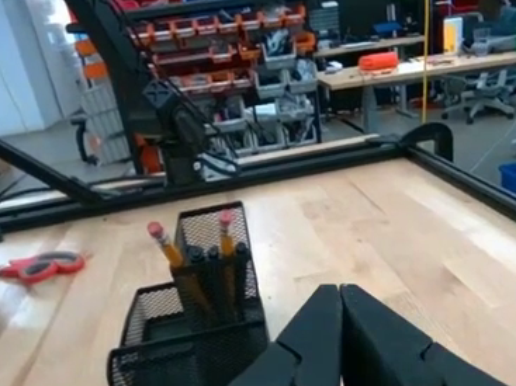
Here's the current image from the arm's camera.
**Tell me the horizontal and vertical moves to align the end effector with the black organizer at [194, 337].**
Left: 7.4 cm, down: 11.8 cm.

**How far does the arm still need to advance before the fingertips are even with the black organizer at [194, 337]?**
Approximately 15.6 cm.

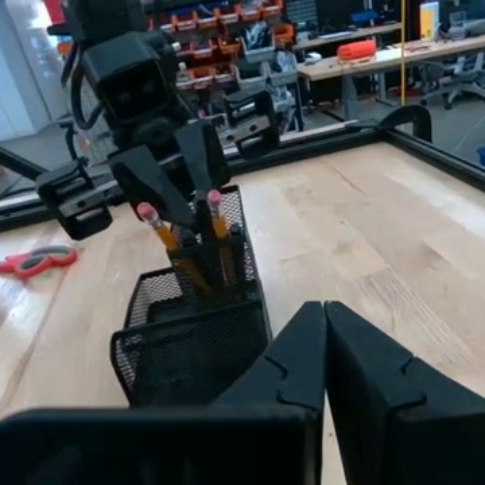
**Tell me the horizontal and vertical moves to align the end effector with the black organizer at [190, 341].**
Left: 6.6 cm, down: 10.0 cm.

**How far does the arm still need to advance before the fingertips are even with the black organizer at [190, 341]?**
Approximately 14.3 cm.

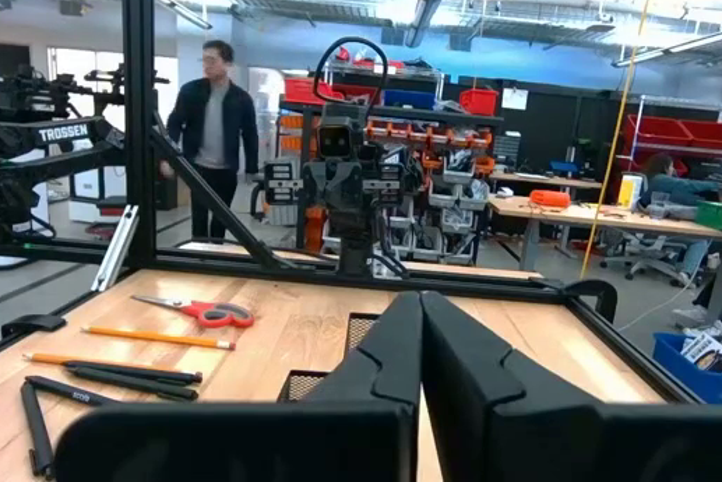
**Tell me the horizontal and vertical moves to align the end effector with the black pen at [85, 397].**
Left: 26.7 cm, down: 22.4 cm.

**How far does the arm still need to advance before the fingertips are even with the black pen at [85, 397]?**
Approximately 22.7 cm.

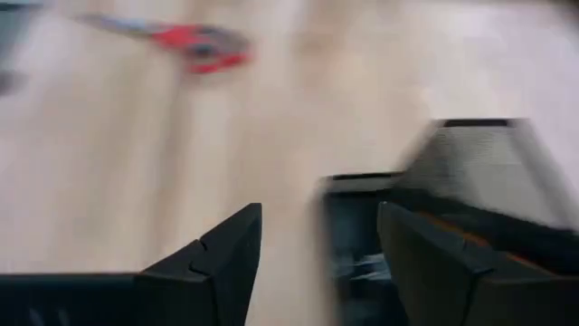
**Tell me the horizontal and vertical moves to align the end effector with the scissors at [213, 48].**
Left: 8.9 cm, up: 6.2 cm.

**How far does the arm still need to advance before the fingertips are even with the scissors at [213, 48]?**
Approximately 22.4 cm.

